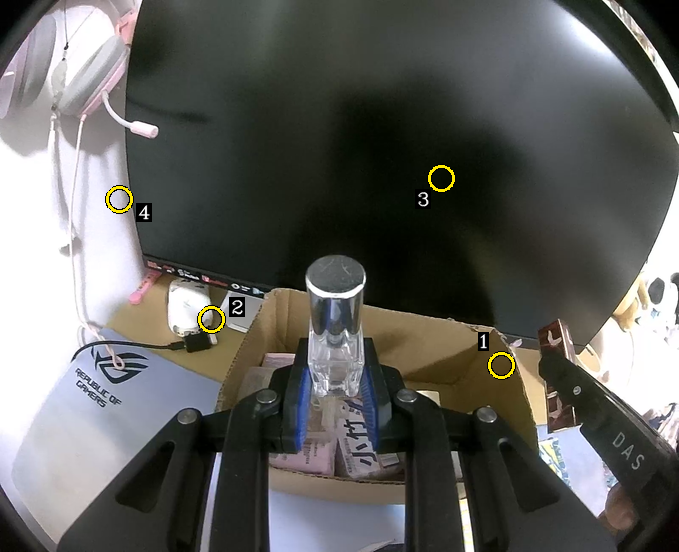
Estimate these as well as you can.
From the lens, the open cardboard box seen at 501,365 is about 21.5cm away.
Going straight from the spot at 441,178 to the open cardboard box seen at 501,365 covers 18.9cm.
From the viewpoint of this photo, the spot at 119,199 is 27.6cm away.
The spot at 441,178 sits 16.4cm from the camera.
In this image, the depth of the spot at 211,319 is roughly 31.4cm.
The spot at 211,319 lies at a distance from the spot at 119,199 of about 23.7cm.
